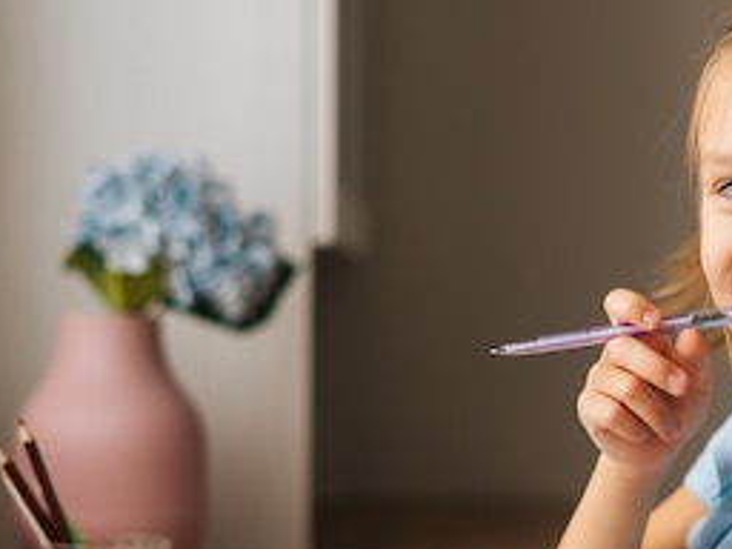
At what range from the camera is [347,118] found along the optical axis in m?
2.22

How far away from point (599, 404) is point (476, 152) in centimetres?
145

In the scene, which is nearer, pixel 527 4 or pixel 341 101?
pixel 341 101

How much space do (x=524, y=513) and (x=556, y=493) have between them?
0.54ft

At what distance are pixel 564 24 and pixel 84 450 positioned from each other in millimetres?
1069

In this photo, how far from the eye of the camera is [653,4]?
8.50 ft

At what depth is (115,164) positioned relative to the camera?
178 cm

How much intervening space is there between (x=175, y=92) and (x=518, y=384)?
2.66ft

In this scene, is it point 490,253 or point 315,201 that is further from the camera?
point 490,253

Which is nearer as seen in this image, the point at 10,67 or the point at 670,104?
the point at 10,67

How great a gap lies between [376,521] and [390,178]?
480mm

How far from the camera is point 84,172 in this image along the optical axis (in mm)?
1928

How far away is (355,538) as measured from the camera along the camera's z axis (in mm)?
2148

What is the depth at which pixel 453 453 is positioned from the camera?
259 centimetres

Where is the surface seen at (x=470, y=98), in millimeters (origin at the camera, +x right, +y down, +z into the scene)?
(131, -220, 2592)

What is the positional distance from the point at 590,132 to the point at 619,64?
0.31 feet

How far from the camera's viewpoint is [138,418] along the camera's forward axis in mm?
1760

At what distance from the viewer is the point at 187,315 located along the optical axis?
1.89m

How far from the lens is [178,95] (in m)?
1.93

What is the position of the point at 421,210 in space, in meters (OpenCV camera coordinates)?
(0.07, -0.08, 2.59)

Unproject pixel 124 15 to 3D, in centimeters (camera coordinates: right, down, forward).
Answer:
(-22, -24, 193)
